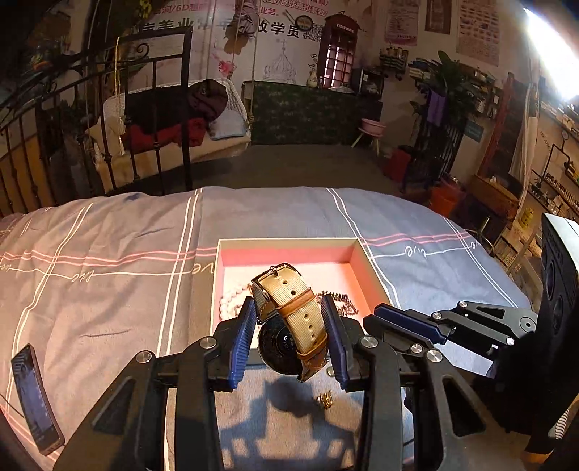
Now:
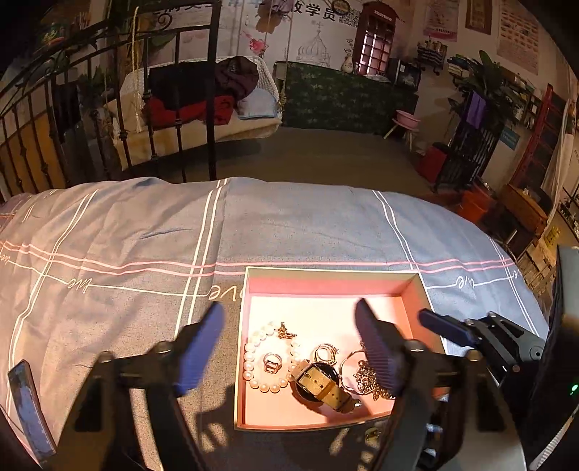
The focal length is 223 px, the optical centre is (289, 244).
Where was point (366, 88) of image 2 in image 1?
[331, 100]
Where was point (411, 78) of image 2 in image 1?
[375, 86]
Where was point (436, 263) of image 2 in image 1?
[384, 237]
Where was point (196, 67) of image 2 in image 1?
[169, 92]
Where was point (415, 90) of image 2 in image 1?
[380, 97]
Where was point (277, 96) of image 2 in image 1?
[245, 115]
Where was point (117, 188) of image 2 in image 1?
[109, 202]
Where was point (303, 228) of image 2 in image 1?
[265, 219]
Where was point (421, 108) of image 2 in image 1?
[386, 114]
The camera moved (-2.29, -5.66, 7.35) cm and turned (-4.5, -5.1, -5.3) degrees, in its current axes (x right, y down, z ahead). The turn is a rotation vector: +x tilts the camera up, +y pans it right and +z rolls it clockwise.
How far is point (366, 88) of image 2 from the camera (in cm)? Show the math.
Same point in image 1: (331, 100)
Lens distortion: too large to triangulate
Depth ~ 202.4 cm
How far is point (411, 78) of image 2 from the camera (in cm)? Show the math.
Same point in image 1: (375, 86)
Lens distortion: too large to triangulate
Depth ~ 207.1 cm
